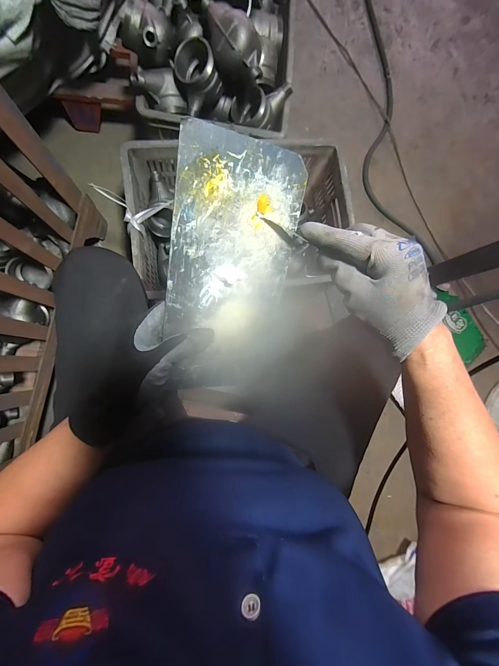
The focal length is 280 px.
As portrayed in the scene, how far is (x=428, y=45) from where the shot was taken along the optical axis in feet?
3.177

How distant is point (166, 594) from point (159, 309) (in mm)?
200

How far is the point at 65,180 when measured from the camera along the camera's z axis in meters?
0.552

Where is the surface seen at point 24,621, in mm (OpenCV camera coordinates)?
(-118, 151, 148)

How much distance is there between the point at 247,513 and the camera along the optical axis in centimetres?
22.4

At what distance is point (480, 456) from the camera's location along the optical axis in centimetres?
24.1

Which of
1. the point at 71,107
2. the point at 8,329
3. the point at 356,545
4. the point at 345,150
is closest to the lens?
the point at 356,545

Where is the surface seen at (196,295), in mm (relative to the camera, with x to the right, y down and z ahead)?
(-50, -35, 264)

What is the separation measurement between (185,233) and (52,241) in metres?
0.550

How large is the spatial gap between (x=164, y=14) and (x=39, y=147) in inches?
13.64

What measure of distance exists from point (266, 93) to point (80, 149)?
1.691ft

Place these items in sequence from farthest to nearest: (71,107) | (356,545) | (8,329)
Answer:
(71,107) > (8,329) > (356,545)

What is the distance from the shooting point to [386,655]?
0.479 ft

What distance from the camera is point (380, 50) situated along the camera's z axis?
0.933 metres

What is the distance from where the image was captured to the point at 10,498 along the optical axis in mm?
253

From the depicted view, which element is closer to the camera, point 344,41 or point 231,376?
point 231,376

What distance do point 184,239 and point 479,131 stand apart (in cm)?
125.7

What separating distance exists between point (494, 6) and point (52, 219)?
5.390 feet

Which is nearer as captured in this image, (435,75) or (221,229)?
(221,229)

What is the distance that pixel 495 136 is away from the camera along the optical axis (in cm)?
97.0

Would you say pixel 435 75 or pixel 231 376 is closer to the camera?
pixel 231 376

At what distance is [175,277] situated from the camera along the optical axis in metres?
0.250

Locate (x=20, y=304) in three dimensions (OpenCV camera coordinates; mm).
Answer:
(-437, -55, 538)
